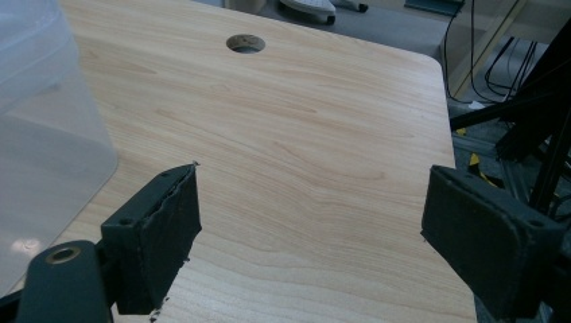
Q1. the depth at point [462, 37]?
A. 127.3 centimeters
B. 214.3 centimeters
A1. A.

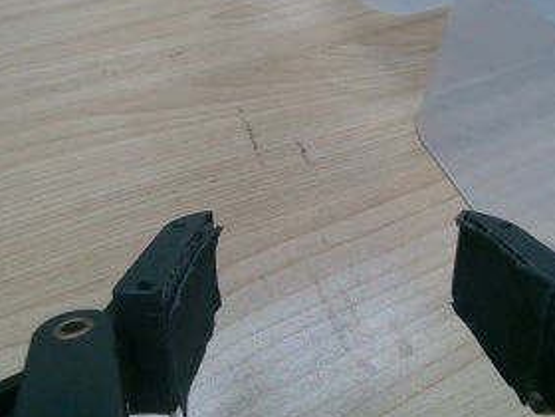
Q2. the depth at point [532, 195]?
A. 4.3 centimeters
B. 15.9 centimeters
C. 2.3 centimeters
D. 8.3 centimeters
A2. B.

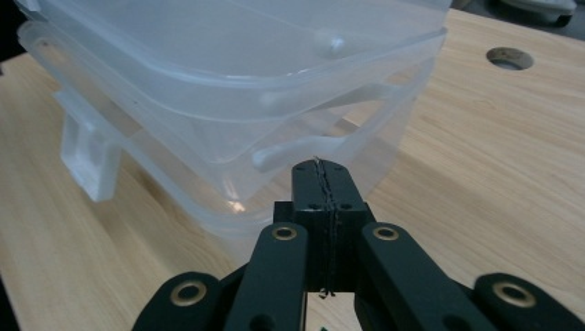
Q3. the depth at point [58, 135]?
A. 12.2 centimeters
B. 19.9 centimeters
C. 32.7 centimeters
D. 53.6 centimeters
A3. C.

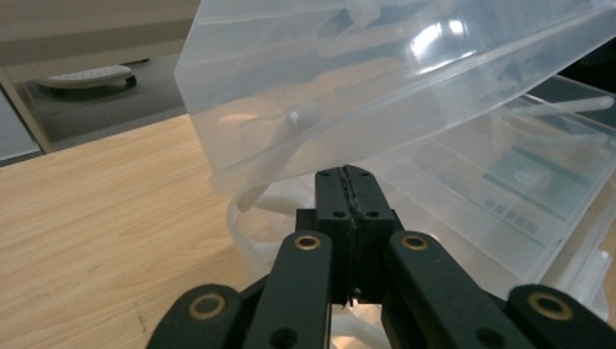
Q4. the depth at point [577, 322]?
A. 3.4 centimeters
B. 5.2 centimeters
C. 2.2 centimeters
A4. B.

